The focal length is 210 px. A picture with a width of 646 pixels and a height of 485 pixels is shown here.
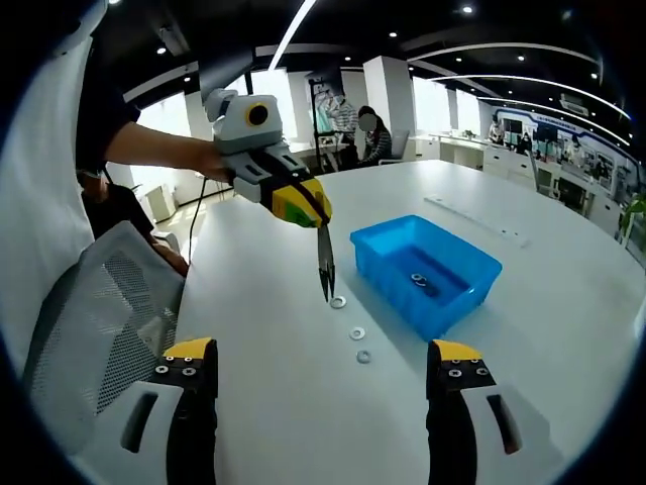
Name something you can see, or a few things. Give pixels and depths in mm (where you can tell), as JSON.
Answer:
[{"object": "grey mesh chair", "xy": [111, 303]}, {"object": "tweezers", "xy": [325, 263], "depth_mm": 189}, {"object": "container", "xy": [389, 278], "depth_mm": 220}]

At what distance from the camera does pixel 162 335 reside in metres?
0.209

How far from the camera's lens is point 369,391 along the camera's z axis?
0.147m

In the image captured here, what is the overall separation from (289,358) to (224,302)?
13.3 cm

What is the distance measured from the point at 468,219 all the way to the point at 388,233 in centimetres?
24.1

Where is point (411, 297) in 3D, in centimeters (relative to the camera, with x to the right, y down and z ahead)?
(8.3, 4.8, 18.9)

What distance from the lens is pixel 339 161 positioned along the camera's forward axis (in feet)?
7.739

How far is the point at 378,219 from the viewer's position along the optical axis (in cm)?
42.4

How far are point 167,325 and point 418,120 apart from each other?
531.7 centimetres

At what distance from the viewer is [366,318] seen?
0.219 metres

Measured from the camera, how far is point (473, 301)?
0.585 ft

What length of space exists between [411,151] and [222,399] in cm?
424.6

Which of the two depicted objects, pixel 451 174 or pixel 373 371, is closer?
pixel 373 371

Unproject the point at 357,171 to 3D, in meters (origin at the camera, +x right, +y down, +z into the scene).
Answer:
(0.139, -0.315, 0.842)

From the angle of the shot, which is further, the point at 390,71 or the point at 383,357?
the point at 390,71

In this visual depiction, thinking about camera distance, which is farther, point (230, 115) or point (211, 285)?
point (211, 285)

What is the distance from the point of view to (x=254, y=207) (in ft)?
1.950

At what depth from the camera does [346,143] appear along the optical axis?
7.399 ft
